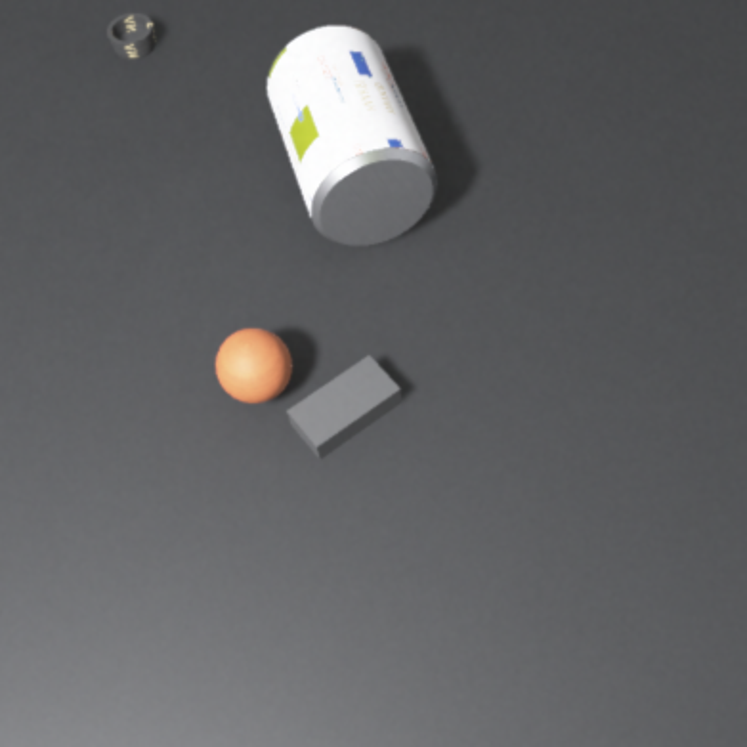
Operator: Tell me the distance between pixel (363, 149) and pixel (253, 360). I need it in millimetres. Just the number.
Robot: 126
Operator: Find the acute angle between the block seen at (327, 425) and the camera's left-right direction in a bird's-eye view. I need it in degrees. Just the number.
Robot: 37
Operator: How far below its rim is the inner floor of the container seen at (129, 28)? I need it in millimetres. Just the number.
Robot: 11
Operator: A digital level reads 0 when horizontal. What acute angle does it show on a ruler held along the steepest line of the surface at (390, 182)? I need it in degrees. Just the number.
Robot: 90
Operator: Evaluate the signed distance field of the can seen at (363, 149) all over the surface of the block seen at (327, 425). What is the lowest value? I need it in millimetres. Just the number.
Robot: 80
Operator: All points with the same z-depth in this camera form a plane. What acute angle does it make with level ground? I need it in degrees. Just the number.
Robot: 31
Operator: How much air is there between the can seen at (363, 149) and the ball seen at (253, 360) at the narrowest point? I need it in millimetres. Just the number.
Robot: 71
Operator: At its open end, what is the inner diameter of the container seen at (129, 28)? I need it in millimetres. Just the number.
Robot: 25
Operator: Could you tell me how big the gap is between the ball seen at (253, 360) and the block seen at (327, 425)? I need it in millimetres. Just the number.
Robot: 12
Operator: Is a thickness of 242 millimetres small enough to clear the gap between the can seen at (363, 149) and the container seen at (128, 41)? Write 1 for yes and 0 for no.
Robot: 0
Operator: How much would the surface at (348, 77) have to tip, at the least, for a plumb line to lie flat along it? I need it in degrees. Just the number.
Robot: 82
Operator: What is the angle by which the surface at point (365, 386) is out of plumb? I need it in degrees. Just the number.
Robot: 90
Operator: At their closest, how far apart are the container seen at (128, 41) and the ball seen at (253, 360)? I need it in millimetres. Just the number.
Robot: 262
